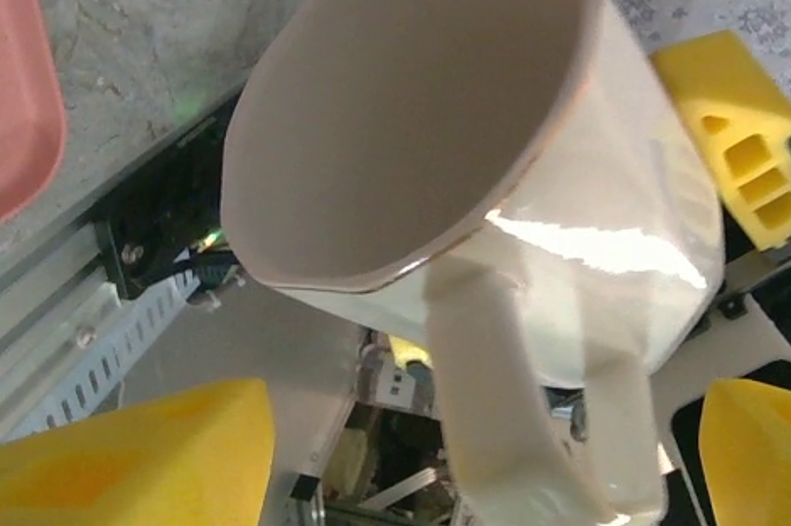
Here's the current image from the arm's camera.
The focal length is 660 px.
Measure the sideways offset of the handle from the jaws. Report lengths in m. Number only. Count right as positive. 0.008
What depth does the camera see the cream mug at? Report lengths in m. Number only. 0.092
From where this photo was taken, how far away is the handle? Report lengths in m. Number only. 0.084
